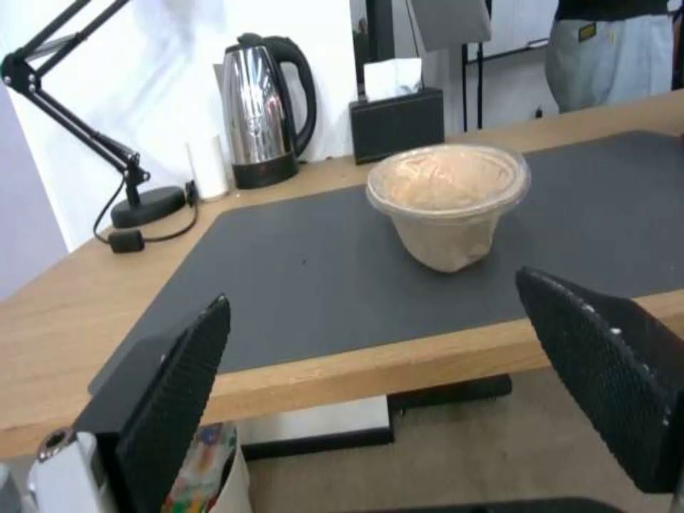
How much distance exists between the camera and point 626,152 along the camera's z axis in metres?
0.521

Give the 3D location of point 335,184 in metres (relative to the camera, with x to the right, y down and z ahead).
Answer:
(-0.011, -0.110, 0.641)

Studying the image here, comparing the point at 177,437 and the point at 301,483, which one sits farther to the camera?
the point at 301,483

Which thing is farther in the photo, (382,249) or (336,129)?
(336,129)

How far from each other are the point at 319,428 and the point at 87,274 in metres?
0.833

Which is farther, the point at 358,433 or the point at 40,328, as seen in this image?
the point at 358,433

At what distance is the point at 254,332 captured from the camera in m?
0.290

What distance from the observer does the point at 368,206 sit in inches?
20.08

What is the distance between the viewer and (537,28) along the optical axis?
94.57 inches

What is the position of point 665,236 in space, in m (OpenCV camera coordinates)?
(0.285, -0.019, 0.303)

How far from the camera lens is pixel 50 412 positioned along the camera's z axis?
25.2 centimetres

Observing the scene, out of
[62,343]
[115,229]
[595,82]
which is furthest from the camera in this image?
[595,82]

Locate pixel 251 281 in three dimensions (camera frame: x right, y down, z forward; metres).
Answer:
(-0.096, 0.014, 0.370)

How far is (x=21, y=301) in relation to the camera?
438mm

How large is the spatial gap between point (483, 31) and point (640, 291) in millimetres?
1612

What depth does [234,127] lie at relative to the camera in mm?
689

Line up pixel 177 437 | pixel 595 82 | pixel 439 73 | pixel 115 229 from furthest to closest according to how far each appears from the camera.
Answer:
pixel 439 73, pixel 595 82, pixel 115 229, pixel 177 437

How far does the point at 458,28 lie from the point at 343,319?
68.43 inches

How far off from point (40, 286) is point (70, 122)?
0.875 ft

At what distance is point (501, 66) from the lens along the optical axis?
2.553 metres

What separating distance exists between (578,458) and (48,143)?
5.168ft

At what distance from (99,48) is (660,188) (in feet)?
3.363

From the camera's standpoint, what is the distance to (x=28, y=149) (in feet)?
2.679
